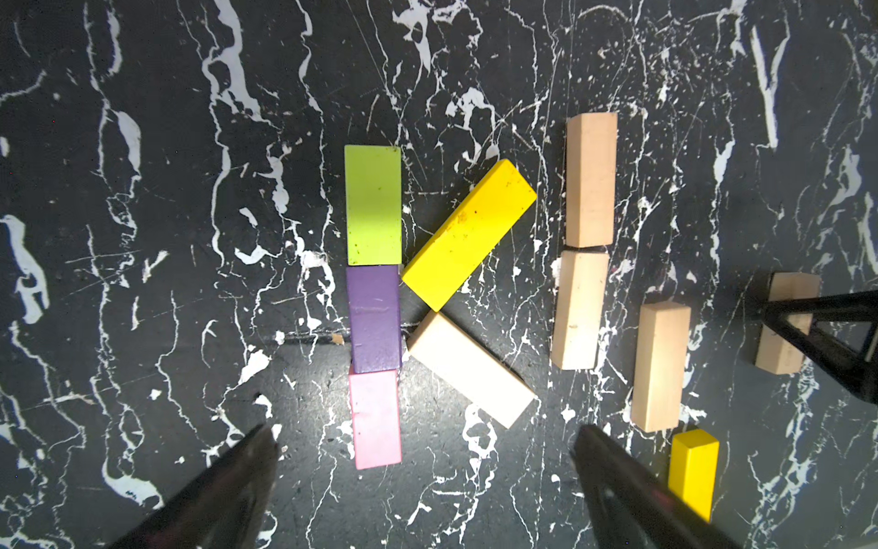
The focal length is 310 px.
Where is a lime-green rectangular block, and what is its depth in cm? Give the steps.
Location: (373, 164)
Endpoints: (346, 205), (401, 204)
Apparent span = √((401 − 346)² + (205 − 204)²) = 55 px
True span ≈ 3.0 cm
Distance = focal length × true span ÷ apparent span = 310 × 3.0 ÷ 55 = 16.9 cm
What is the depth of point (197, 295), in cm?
17.4
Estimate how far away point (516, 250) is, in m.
0.203
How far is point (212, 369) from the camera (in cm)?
18.2
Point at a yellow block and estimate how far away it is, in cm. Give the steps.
Location: (501, 197)
Endpoints: (417, 294), (521, 175)
Apparent span = √((521 − 417)² + (294 − 175)²) = 158 px
True span ≈ 8.9 cm
Distance = focal length × true span ÷ apparent span = 310 × 8.9 ÷ 158 = 17.5 cm
